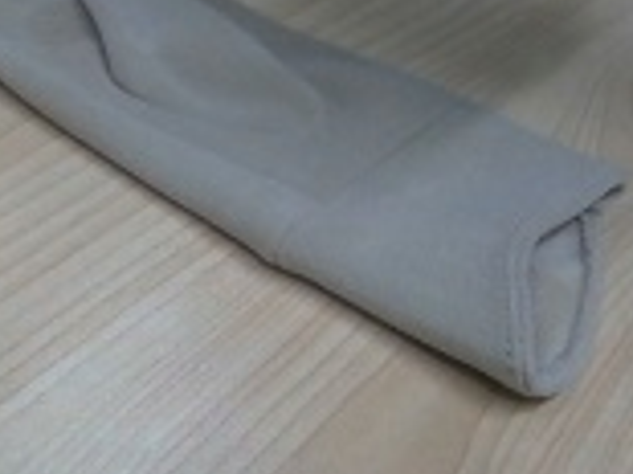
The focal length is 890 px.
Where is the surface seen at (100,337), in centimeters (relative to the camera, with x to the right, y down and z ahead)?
(-4.3, 2.0, 17.4)

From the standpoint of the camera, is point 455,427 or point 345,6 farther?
point 345,6

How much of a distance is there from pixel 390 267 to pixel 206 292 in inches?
1.71

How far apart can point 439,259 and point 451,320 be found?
24mm

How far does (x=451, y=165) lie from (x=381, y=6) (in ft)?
0.315

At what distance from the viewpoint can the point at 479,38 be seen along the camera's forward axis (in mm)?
305

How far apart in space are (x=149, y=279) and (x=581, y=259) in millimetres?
99

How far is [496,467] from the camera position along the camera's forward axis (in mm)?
170

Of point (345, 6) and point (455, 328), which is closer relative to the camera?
point (455, 328)

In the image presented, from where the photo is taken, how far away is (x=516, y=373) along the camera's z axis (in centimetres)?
18.3

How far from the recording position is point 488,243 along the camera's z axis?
219mm

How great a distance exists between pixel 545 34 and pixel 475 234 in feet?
0.398

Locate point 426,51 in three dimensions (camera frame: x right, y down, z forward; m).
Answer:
(0.034, -0.060, 0.293)

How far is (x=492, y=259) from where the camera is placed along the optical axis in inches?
8.46

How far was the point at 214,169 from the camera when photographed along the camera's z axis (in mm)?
222

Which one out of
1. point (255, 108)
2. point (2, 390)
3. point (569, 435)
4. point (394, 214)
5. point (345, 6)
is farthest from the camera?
point (345, 6)

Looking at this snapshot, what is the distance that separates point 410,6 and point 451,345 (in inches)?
6.51

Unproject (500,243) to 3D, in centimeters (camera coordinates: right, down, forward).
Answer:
(4.1, 0.1, 21.6)

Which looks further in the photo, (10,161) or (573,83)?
(573,83)

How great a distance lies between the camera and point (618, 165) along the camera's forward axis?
0.256 meters

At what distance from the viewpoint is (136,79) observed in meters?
0.247

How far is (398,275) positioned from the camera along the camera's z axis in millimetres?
206

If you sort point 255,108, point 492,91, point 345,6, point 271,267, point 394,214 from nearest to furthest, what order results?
point 271,267, point 394,214, point 255,108, point 492,91, point 345,6
